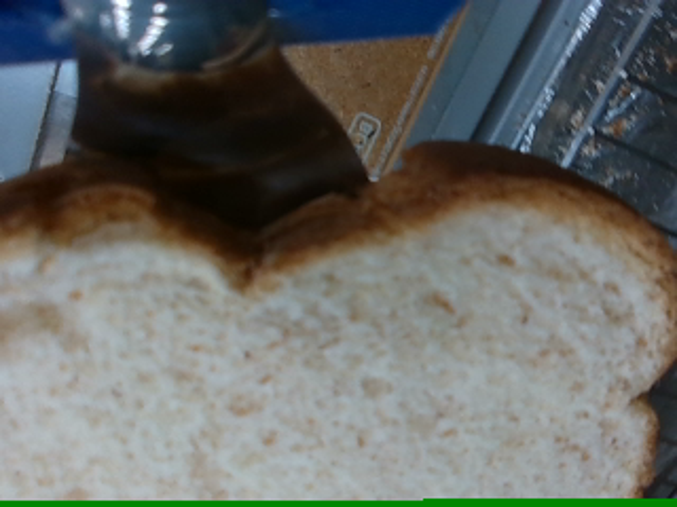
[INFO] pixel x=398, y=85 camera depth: 12 inches
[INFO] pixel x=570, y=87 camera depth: 10 inches
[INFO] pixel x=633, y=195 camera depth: 11 inches
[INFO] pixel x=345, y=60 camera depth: 12 inches
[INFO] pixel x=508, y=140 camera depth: 10 inches
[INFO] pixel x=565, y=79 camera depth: 9 inches
